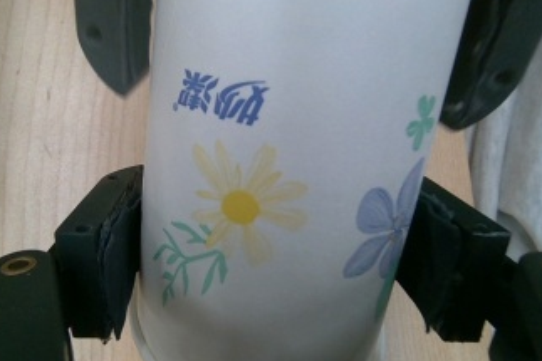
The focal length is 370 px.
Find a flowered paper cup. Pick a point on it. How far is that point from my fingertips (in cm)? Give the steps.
Where the fingertips would meet: pixel (255, 193), depth ≈ 11.2 cm
Flowered paper cup: pixel (301, 74), depth ≈ 4.6 cm
Forward = object depth − fingertip depth = 4.6 − 11.2 = -6.6 cm
Right of the fingertips ≈ 0.0 cm
Down from the fingertips ≈ -1.6 cm
Straight-line distance = √(forward² + right² + down²) = √((-6.6)² + 0.0² + (-1.6)²) = 6.8 cm
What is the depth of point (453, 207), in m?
0.072
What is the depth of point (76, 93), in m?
0.166
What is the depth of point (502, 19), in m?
0.065
